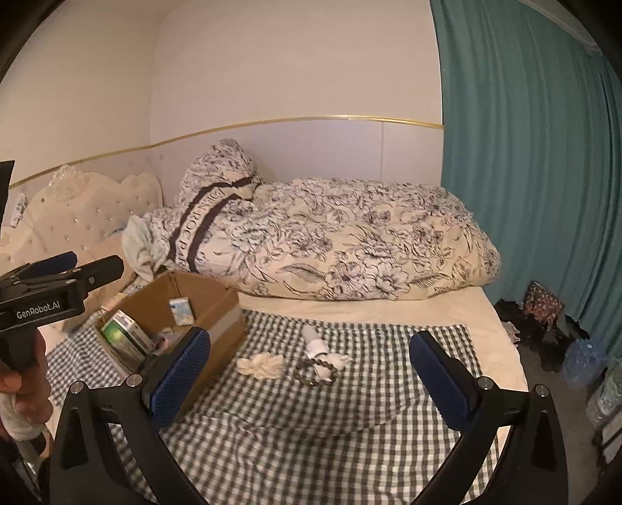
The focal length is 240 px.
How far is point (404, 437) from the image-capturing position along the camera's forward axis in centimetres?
29.0

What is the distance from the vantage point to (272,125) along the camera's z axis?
1216mm

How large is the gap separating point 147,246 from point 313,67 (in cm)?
122.7

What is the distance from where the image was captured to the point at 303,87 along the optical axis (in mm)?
1077

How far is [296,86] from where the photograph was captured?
1.083m

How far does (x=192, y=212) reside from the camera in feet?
2.310

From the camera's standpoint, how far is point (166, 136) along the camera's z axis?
1411 millimetres

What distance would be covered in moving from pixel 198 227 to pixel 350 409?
0.646m

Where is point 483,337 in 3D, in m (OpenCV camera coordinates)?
(0.423, 0.188, 0.455)

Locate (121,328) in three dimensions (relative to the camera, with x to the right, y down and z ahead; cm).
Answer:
(-35.5, 12.7, 33.4)

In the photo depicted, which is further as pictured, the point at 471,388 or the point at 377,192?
the point at 377,192

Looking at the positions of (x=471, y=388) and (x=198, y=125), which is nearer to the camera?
(x=471, y=388)

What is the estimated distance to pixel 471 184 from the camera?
1.080 metres

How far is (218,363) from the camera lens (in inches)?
16.47

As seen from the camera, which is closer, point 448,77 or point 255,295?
point 255,295

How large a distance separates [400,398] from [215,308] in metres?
0.379

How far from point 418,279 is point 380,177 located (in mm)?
760
